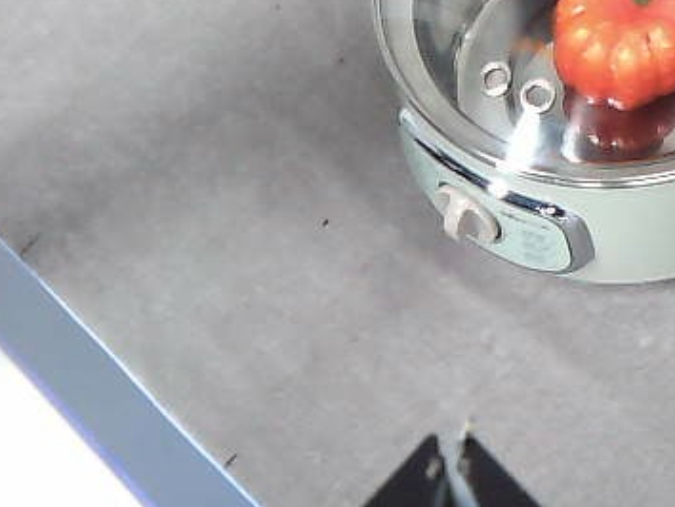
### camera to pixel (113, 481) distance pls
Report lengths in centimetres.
52.5

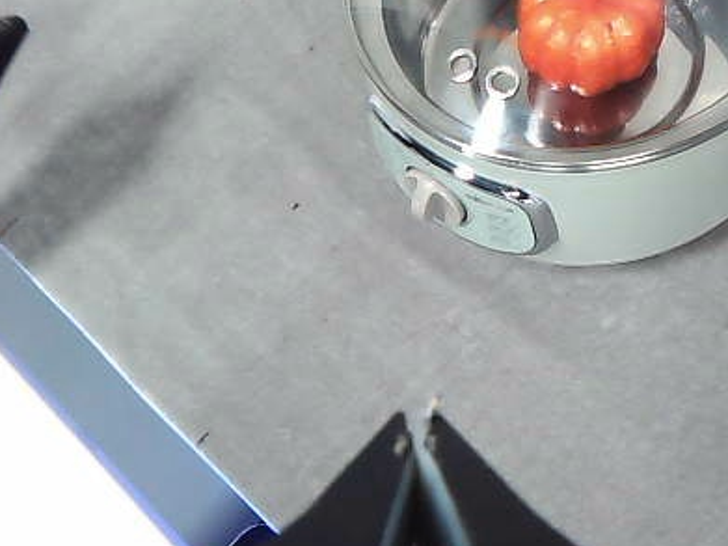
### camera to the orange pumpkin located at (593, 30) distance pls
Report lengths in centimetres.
42.3

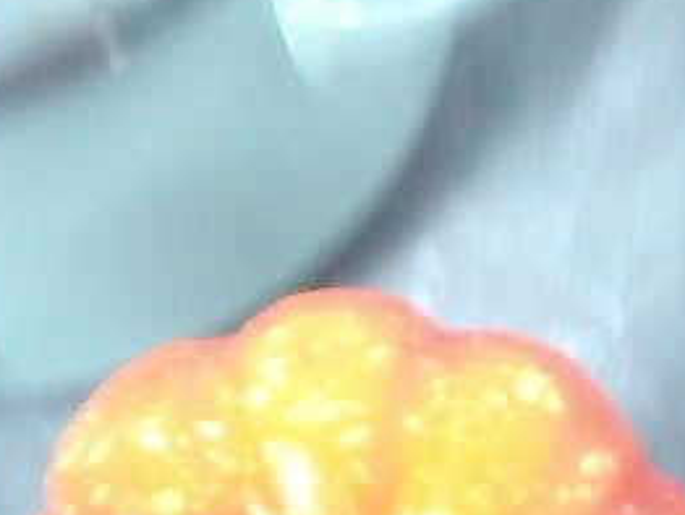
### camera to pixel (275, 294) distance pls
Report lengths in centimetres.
31.0

